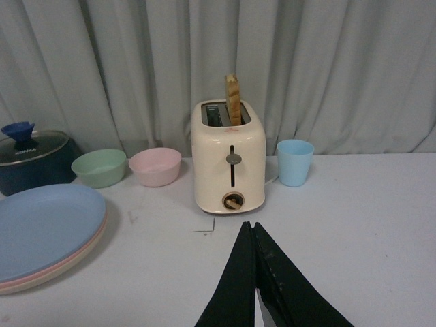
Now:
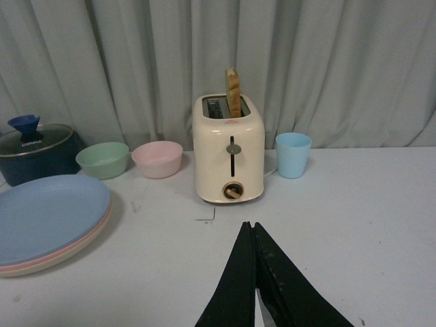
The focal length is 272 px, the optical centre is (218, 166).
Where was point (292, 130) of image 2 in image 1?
[294, 136]
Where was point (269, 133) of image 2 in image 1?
[270, 139]
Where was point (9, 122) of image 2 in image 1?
[3, 130]
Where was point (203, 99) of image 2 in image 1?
[202, 105]
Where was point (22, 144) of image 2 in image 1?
[16, 152]
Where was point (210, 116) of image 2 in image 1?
[209, 123]
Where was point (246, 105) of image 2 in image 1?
[246, 112]
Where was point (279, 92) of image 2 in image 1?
[280, 97]
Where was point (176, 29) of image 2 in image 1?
[174, 34]
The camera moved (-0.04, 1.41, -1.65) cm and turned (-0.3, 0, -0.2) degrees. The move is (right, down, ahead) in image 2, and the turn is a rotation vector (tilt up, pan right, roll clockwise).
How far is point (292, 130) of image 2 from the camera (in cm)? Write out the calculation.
Match in image 1: (294, 136)
Lens distortion: small
With the camera's turn undone = (294, 136) rotated by (0.3, 0, 0.2) degrees = (294, 135)
Parallax in y = 135 - 130 = 5 px, too small to triangulate
Estimated depth ~ 67.3 cm
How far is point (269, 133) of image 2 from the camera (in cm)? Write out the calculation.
Match in image 1: (270, 139)
Lens distortion: small
With the camera's turn undone = (270, 139) rotated by (0.3, 0, 0.2) degrees = (270, 138)
Parallax in y = 138 - 133 = 5 px, too small to triangulate
Estimated depth ~ 68.0 cm
